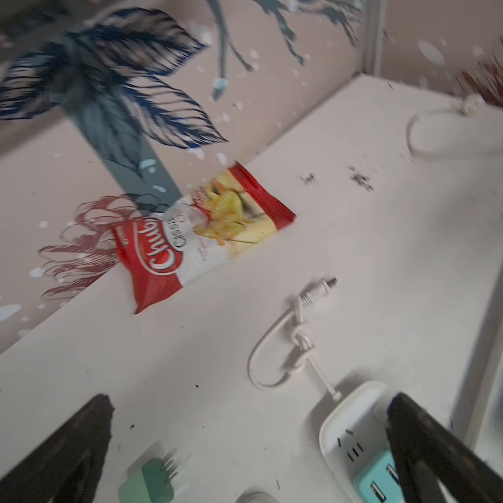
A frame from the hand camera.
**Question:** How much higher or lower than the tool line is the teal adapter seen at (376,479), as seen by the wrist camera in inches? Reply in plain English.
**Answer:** Offset is 6.6 inches down.

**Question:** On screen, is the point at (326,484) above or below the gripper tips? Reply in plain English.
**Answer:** In the picture, the point at (326,484) is below the gripper tips.

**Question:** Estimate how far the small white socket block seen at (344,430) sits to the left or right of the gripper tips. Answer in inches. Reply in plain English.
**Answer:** I'd say 3.9 inches to the right.

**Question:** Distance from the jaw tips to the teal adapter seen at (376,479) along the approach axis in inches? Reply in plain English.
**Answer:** The teal adapter seen at (376,479): 2.4 inches.

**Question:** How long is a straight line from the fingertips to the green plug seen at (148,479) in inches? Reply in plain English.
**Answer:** It measures 11.8 inches.

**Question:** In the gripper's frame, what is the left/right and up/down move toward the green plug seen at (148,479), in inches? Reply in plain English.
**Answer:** You'd move 4.1 inches to the left and 10.2 inches down.

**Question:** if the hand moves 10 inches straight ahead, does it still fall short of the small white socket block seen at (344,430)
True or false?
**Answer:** False.

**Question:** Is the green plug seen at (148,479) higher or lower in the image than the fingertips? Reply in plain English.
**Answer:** The green plug seen at (148,479) is lower in the image.

